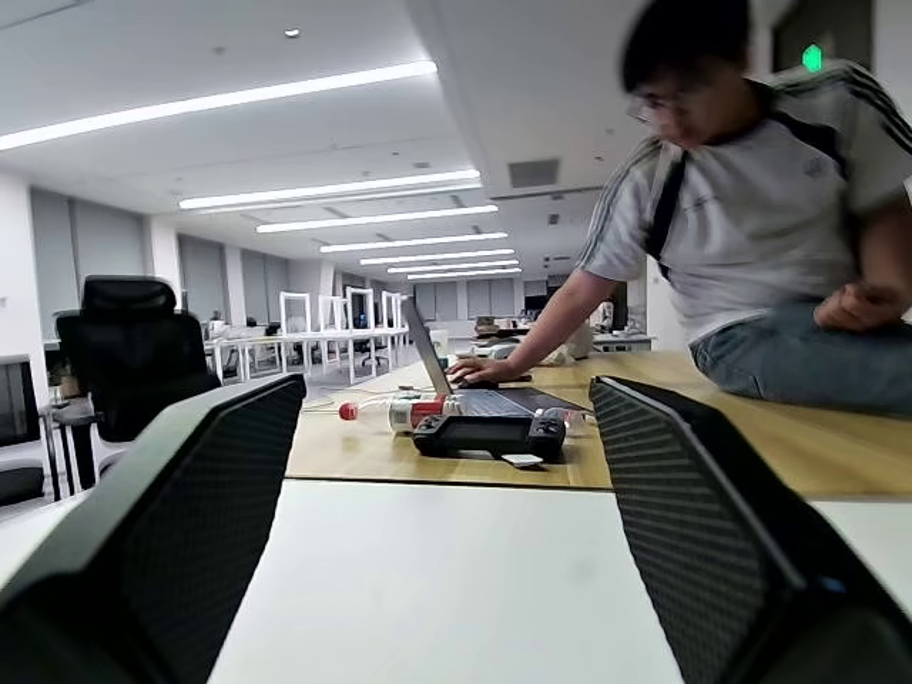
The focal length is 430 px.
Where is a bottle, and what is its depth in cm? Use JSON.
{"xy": [394, 412], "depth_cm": 67.8}
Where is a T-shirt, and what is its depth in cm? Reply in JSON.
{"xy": [758, 241], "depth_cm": 80.1}
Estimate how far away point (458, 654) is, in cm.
23.3
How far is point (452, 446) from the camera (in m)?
0.57
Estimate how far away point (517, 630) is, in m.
0.25
